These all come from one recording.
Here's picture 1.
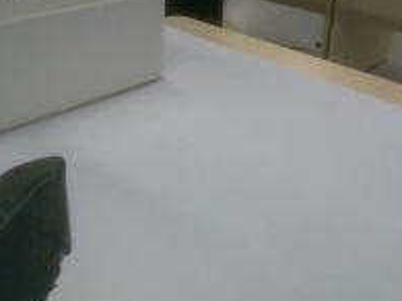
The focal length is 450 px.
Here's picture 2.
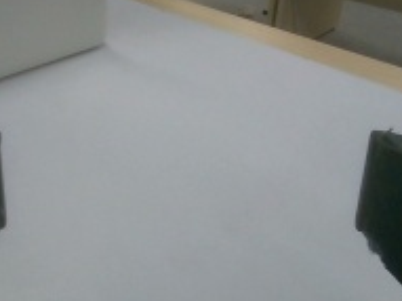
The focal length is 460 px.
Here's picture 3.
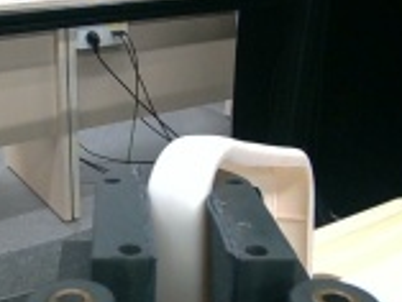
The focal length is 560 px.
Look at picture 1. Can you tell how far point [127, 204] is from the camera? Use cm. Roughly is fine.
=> 31 cm from the camera.
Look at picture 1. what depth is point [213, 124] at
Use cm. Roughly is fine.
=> Point [213, 124] sits about 40 cm away.
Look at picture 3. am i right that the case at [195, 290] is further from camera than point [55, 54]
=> no
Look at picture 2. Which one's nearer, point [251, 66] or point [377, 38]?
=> That's point [251, 66].
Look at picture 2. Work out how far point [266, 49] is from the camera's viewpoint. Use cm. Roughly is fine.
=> It's about 48 cm away.
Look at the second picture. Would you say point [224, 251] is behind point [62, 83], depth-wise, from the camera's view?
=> no
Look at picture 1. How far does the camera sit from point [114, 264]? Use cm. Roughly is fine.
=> About 26 cm from the camera.
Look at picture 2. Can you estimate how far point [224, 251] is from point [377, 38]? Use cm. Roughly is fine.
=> About 230 cm.
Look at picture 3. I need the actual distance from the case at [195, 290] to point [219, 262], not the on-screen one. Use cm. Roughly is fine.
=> It comes to 1 cm.
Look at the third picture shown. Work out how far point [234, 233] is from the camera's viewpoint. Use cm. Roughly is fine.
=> It's roughly 8 cm from the lens.
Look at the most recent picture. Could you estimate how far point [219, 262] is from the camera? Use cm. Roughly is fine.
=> It's 9 cm away.
